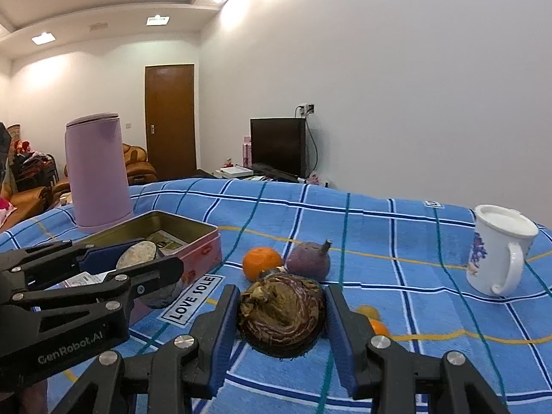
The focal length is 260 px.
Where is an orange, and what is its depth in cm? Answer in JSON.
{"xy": [261, 258], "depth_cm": 29.3}
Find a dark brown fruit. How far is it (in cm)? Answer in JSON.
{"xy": [282, 310], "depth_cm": 10.4}
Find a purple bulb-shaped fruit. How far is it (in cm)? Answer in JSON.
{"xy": [308, 260], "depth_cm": 28.1}
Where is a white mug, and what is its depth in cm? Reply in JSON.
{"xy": [488, 250], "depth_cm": 24.0}
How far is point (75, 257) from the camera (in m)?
0.139
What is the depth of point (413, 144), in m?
1.223
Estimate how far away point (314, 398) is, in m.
0.157
